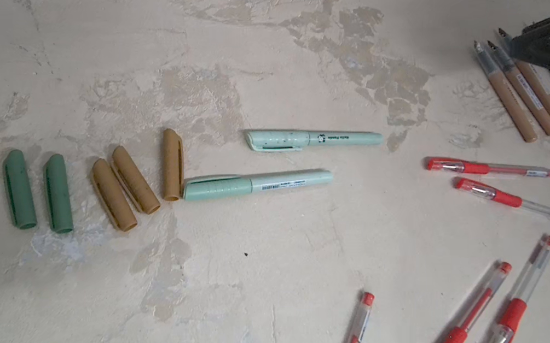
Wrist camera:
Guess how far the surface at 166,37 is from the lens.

347 millimeters

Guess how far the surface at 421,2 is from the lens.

495 millimeters

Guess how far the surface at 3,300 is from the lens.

224 millimeters

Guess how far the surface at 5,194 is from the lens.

246 millimeters

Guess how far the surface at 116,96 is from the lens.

307 millimeters

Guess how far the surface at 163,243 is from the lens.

279 millimeters

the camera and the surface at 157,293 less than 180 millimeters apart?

no

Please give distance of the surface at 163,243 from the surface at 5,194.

125 millimeters

